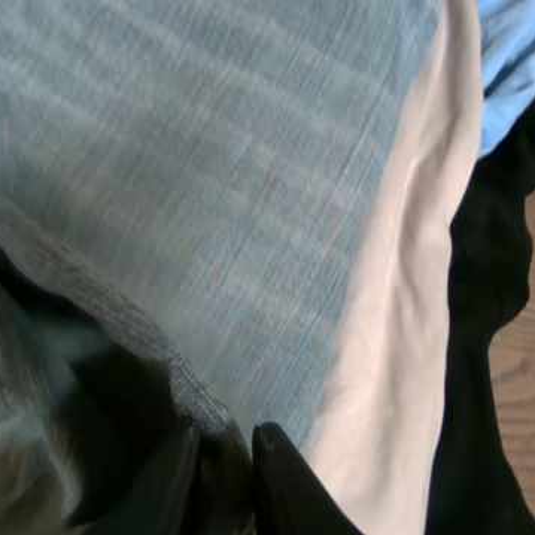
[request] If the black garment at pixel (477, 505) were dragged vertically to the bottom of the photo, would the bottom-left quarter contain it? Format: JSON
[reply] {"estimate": "no"}
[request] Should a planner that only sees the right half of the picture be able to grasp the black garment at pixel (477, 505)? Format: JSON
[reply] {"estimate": "yes"}
